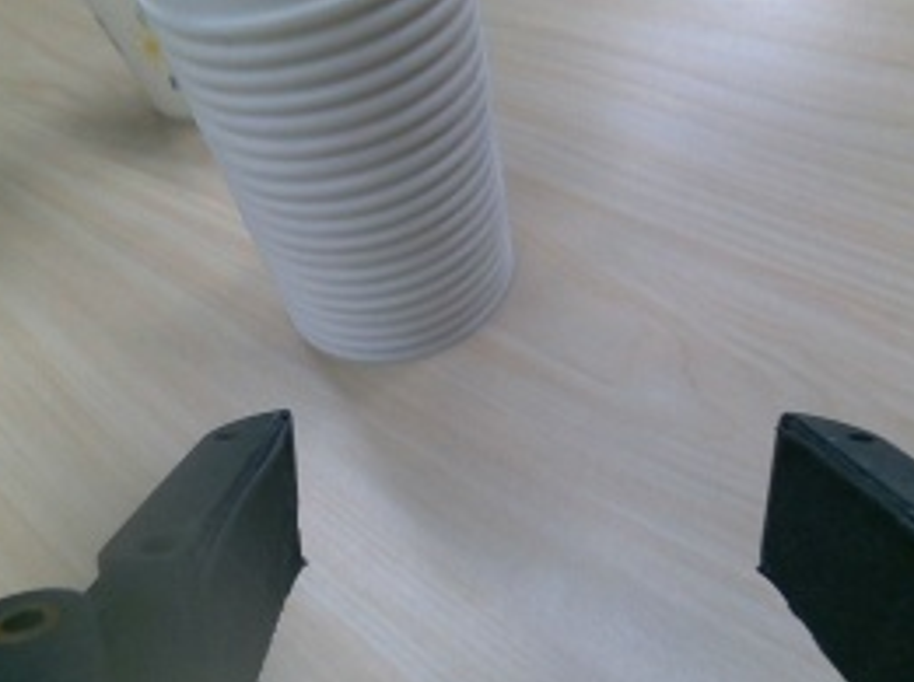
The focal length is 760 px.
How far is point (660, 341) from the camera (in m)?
0.21
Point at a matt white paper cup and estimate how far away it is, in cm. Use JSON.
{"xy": [334, 82], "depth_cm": 15.2}
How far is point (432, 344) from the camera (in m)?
0.22
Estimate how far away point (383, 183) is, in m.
0.17
